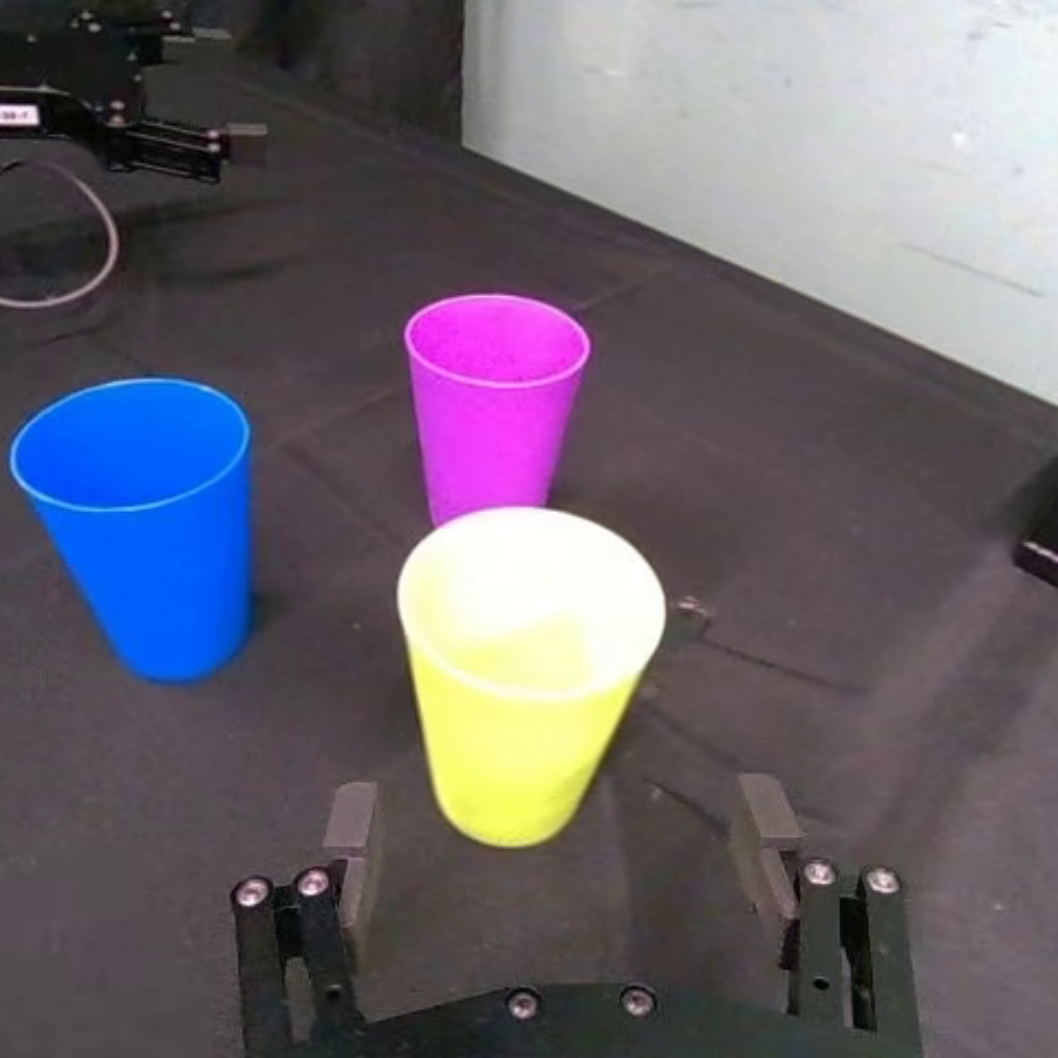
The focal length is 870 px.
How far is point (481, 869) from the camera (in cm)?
24.0
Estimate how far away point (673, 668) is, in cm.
30.1
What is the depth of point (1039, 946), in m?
0.236
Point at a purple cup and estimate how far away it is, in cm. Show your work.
Location: (494, 406)
Opposite edges: (416, 415), (575, 393)
Size in the image = √((575 - 416)² + (415 - 393)²) = 161 px
Real size ≈ 5.6 cm
Distance = focal length × real size / size in the image = 870 × 5.6 / 161 = 30.3 cm
